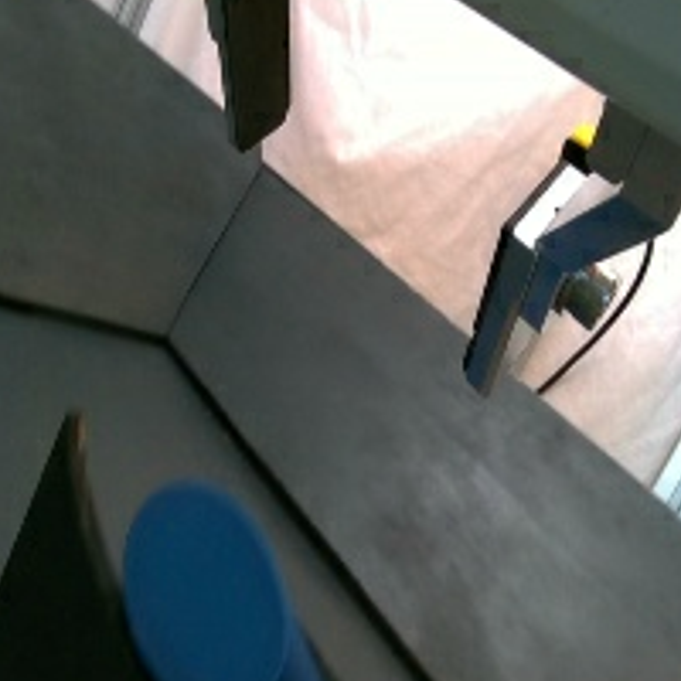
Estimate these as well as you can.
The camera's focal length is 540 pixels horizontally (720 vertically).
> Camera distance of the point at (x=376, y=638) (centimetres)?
It's roughly 33.9 centimetres from the lens.
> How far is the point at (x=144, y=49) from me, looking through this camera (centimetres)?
47.6 centimetres, roughly.
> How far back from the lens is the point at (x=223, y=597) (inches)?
Roughly 5.3 inches from the viewpoint.
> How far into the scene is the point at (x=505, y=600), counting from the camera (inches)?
13.7 inches or so.
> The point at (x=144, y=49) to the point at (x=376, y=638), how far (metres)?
roughly 0.418 metres
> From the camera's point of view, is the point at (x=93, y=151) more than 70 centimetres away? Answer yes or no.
No.
